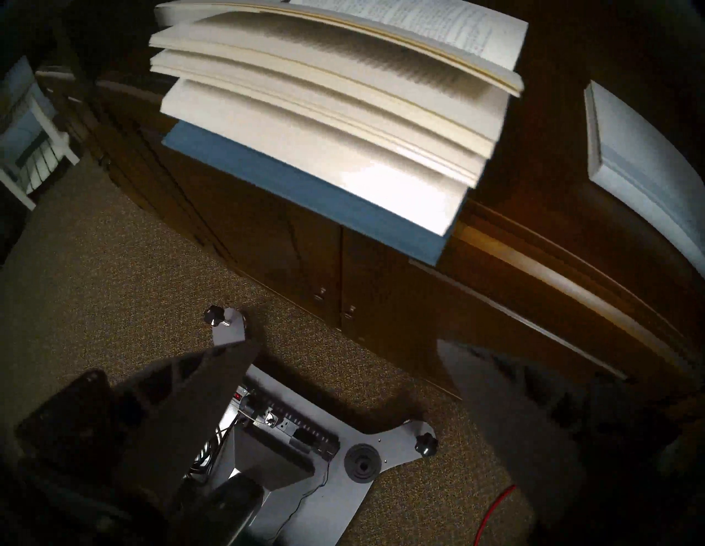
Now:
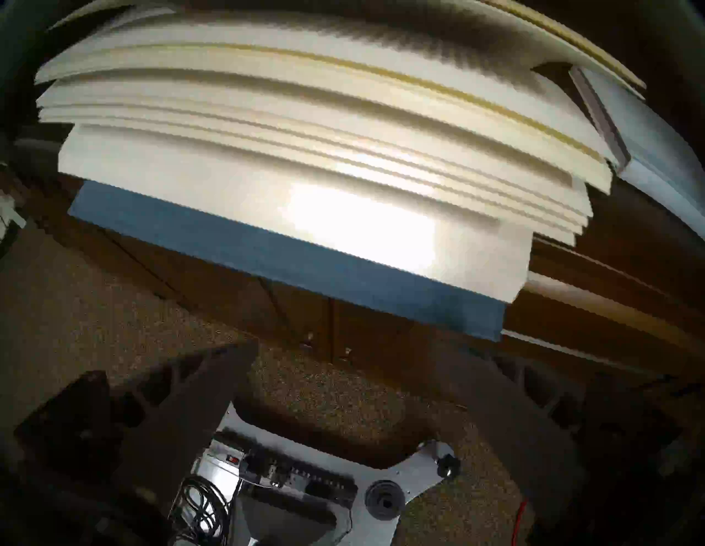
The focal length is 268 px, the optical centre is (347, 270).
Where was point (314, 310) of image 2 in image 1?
[328, 259]
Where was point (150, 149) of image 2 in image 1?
[231, 109]
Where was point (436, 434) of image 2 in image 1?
[423, 415]
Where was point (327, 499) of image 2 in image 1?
[310, 448]
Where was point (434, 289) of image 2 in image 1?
[397, 224]
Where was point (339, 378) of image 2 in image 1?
[345, 346]
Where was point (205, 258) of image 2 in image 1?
[257, 183]
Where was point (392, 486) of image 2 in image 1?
[372, 451]
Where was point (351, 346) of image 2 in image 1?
[356, 305]
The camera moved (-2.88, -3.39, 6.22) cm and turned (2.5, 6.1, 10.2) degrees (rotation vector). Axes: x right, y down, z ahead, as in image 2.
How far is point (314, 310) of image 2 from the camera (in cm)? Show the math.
Match in image 1: (328, 259)
Lens distortion: small
With the camera's turn undone = (328, 259) rotated by (-2.5, -6.1, -10.2) degrees = (299, 277)
Parallax in y = 277 - 310 = -33 px
Pixels from centre = 277 - 270 = 7 px
Depth = (focal length * move down - pixels from centre * move ahead) / parallax = (268 * (-3.39) - 7 * 6.22) / (-33) = (-908.52 - 43.54) / (-33) = -952.06 / (-33) = 28.9 cm
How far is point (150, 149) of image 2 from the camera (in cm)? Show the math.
Match in image 1: (231, 109)
Lens distortion: too large to triangulate
Estimated depth ~ 11.4 cm
